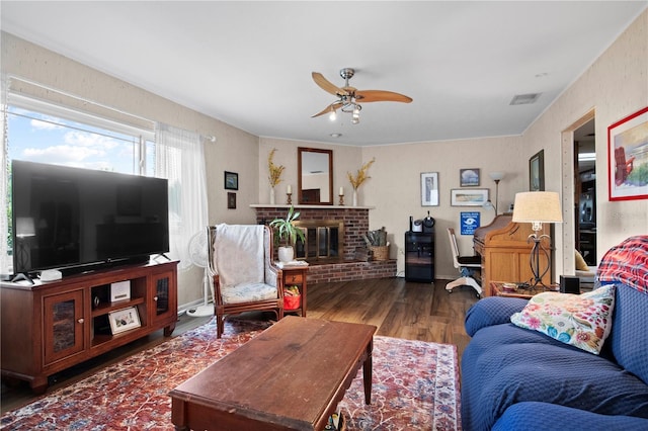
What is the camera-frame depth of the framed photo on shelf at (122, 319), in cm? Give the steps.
Edges: (109, 324), (139, 316)
True size across the view ~ 24.9 cm
Apparent size = sqrt((139 - 109)**2 + (324 - 316)**2) = 31 px
Focal length ~ 310 px
Distance = focal length * true size / apparent size = 310 * 24.9 / 31 = 249.0 cm
